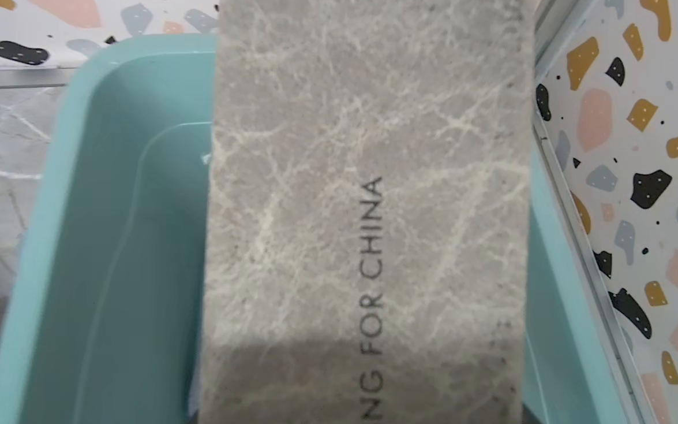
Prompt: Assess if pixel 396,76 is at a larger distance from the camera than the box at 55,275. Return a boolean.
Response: false

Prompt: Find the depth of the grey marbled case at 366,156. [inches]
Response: approx. 2.8 in

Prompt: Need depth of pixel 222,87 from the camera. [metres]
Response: approx. 0.075 m

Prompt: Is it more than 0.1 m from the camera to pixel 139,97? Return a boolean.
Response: true

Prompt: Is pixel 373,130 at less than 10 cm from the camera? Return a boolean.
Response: true

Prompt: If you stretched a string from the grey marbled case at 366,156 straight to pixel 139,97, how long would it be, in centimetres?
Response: approx. 18.3 cm

